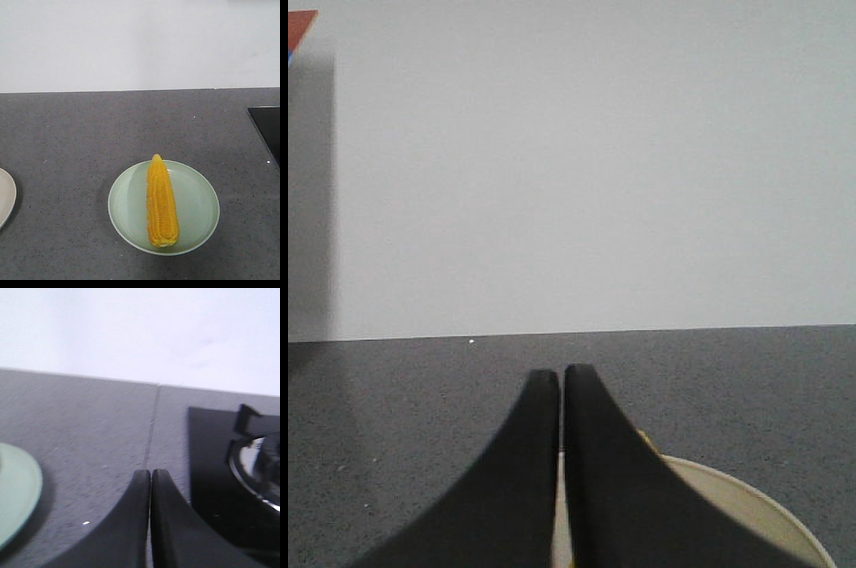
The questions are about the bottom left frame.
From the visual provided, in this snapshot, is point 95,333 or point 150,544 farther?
point 95,333

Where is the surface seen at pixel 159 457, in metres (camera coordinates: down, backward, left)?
(0.042, -0.414, -0.027)

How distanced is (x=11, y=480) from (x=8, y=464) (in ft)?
0.09

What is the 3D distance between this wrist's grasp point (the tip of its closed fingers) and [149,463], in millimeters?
282

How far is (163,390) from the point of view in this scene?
571 mm

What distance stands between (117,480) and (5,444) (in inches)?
6.09

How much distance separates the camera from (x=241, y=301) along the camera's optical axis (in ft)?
1.74

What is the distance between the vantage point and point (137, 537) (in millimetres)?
71

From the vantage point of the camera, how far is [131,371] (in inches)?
25.08

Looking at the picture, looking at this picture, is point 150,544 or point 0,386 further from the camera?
point 0,386

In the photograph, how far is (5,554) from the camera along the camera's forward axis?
11.33 inches

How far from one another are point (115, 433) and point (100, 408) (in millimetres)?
84

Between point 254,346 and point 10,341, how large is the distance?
0.52 m

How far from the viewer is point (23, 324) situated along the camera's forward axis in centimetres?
61.2

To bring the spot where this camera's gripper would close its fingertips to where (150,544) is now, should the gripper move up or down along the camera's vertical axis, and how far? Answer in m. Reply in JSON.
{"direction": "down", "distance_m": 0.018}

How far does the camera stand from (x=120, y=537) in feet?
0.23

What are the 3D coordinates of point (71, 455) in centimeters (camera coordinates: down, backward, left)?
(3.8, -41.2, 9.7)

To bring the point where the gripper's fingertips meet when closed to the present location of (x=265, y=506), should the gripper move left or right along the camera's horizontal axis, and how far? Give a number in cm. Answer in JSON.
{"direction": "right", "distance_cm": 14.2}

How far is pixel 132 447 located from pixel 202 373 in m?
0.28

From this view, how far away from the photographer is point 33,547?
0.29m

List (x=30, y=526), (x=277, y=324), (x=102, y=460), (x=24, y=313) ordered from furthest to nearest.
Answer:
(x=24, y=313)
(x=277, y=324)
(x=102, y=460)
(x=30, y=526)

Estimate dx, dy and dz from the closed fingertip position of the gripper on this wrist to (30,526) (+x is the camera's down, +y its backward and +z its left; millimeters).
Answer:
(79, -194, 120)

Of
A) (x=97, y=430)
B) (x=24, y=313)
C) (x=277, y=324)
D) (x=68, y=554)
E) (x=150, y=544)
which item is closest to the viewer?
(x=68, y=554)

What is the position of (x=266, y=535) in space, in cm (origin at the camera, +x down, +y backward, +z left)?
(11.4, -30.7, -13.4)

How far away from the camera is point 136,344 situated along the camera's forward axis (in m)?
0.60

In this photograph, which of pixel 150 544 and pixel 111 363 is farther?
pixel 111 363

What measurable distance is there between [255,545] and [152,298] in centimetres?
45.7
